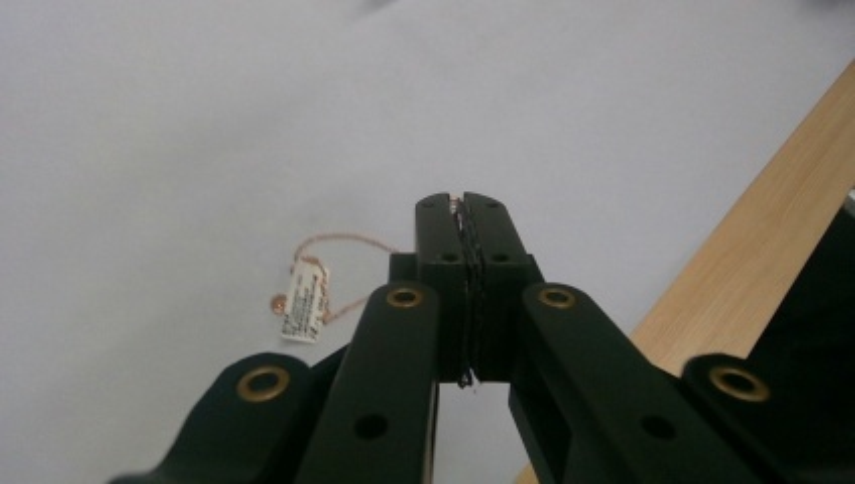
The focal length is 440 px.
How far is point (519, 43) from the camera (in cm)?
24.9
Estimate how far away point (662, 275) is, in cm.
20.7
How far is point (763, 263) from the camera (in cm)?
22.8
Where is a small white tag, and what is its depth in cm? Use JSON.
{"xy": [307, 303], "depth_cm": 16.9}
